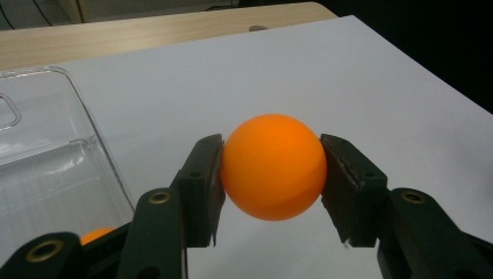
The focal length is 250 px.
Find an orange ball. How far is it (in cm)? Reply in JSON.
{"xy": [274, 162], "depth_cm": 7.1}
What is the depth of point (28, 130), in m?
0.212
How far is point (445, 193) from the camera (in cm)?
29.6
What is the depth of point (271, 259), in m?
0.201
